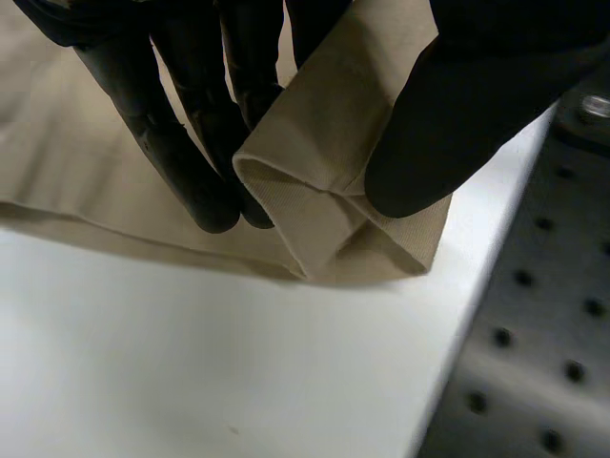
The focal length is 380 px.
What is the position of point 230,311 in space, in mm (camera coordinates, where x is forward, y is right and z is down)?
(205, -41, 43)

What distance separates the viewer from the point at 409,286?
20.2 centimetres

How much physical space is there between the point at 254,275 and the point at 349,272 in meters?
0.052

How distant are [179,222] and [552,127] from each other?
0.226 metres

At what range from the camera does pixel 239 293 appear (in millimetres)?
207

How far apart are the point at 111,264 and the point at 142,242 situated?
2.2cm

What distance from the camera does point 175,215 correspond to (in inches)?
8.70

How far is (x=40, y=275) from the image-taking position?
0.714 ft

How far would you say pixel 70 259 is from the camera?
0.219 metres

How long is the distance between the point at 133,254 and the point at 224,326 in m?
0.070

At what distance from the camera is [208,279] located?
211 millimetres

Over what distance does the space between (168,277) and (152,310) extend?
0.020m

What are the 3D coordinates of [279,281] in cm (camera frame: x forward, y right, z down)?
(20.7, -1.4, 2.7)

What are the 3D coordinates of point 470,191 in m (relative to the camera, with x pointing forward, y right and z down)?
(0.213, 0.094, -0.023)

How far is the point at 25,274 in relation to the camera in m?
0.218

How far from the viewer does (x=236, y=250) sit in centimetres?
21.2

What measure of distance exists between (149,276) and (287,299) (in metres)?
0.081

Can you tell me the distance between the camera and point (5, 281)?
0.713 feet
